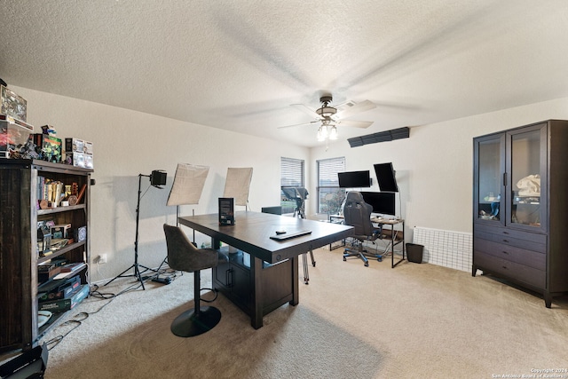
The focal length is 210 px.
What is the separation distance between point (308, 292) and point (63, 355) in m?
2.29

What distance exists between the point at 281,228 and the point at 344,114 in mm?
1599

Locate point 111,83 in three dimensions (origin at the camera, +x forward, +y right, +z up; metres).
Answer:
(2.25, -1.88, 1.15)

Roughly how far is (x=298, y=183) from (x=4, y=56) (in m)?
4.89

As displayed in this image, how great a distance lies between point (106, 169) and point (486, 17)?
13.6ft

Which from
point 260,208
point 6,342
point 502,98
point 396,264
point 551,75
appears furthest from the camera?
point 260,208

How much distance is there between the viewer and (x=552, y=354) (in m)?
1.63

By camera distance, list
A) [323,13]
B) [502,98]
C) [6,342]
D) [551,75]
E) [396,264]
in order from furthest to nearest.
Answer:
[396,264] > [502,98] > [551,75] > [6,342] > [323,13]

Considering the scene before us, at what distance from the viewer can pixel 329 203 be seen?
5.48m

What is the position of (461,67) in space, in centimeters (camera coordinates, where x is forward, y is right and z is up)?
(194, 166, 114)

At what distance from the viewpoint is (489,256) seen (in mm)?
2889

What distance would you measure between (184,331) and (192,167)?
6.94 feet

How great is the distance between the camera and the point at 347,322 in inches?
80.6

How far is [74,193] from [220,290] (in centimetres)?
206

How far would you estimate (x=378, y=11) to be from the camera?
1.32 meters

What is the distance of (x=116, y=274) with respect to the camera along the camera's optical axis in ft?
9.64

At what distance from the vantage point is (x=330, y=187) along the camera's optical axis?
547 centimetres

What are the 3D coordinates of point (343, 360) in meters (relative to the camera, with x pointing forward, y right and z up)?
(1.60, 0.46, -1.32)

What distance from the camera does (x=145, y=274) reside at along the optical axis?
10.1ft

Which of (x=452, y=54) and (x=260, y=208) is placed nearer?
(x=452, y=54)

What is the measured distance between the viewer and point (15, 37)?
154 centimetres

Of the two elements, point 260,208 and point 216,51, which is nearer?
point 216,51

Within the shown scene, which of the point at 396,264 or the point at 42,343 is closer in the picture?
the point at 42,343
